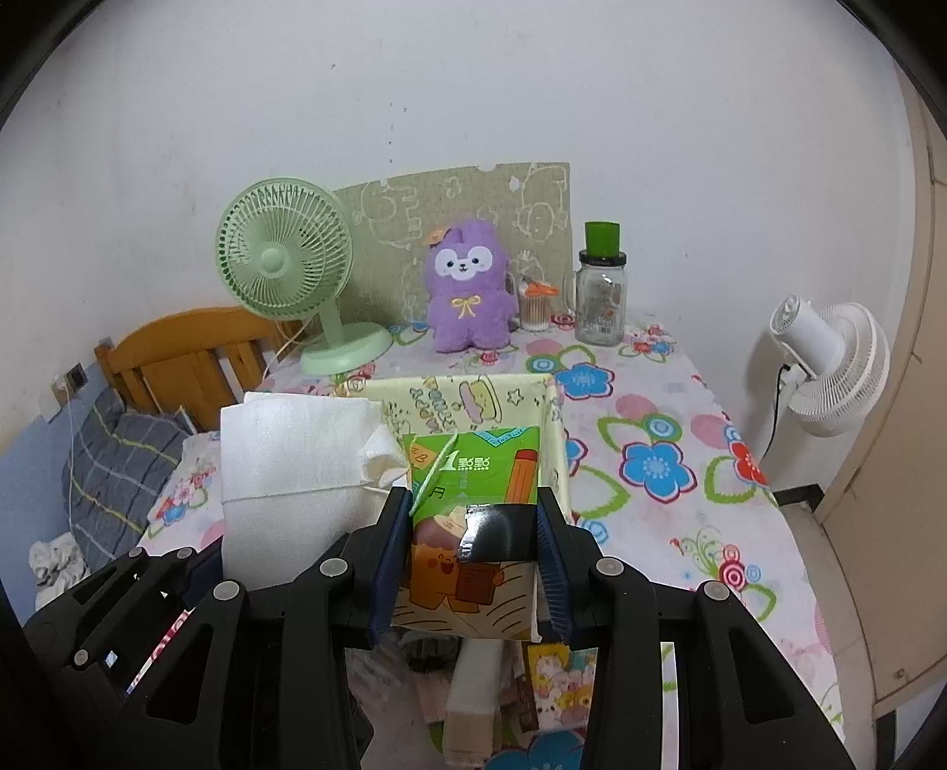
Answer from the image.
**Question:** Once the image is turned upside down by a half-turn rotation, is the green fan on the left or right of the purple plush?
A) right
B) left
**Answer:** A

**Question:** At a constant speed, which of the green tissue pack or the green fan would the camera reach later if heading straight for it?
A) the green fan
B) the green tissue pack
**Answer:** A

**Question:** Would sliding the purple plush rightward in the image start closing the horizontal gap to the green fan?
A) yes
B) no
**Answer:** B

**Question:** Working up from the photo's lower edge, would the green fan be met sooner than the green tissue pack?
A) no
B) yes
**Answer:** A

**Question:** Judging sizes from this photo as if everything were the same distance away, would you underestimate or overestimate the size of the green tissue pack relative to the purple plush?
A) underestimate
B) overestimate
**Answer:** B

